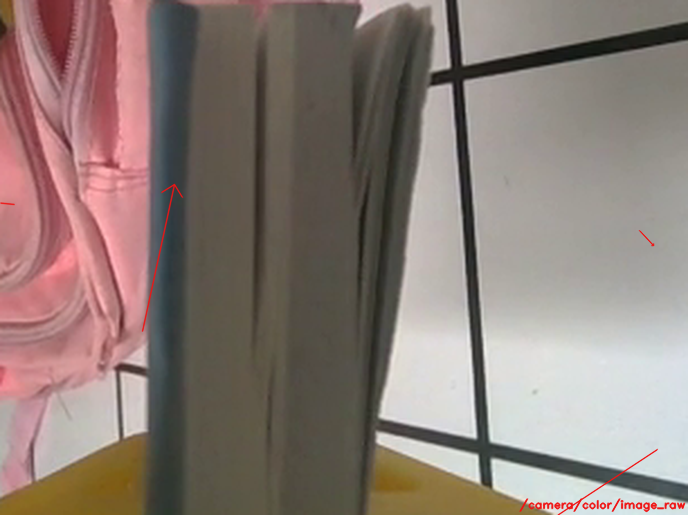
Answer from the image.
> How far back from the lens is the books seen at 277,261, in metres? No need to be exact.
0.06m.
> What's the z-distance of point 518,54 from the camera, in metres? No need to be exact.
0.23m.
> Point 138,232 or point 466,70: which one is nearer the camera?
Point 466,70.
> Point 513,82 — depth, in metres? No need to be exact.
0.23m.
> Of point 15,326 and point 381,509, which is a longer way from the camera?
Point 15,326.
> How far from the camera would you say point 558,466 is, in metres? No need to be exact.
0.23m.
